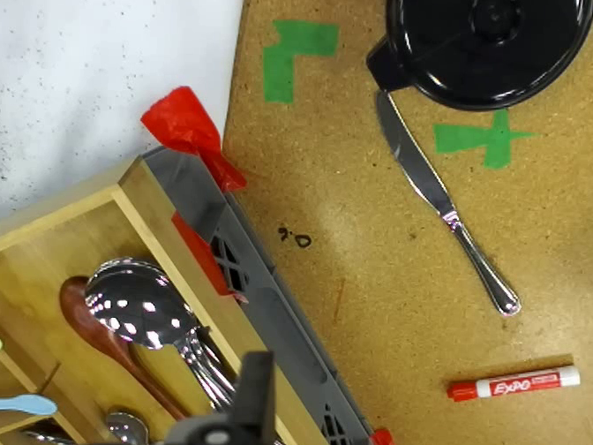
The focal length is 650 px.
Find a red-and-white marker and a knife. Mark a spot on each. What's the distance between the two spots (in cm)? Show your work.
Red-and-white marker: pixel (559, 377), depth ≈ 62.3 cm
Knife: pixel (422, 177), depth ≈ 53.1 cm
Gap in the image plane ≈ 22.7 cm
Depth gap = 62.3 - 53.1 = 9.2 cm
Total distance = √(gap in the image plane² + depth gap²) = √(22.7² + 9.2²) = 24.5 cm
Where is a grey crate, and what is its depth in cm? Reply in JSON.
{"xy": [210, 209], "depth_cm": 52.2}
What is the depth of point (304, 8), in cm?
46.7
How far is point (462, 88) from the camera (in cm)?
42.3
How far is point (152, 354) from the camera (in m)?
0.498
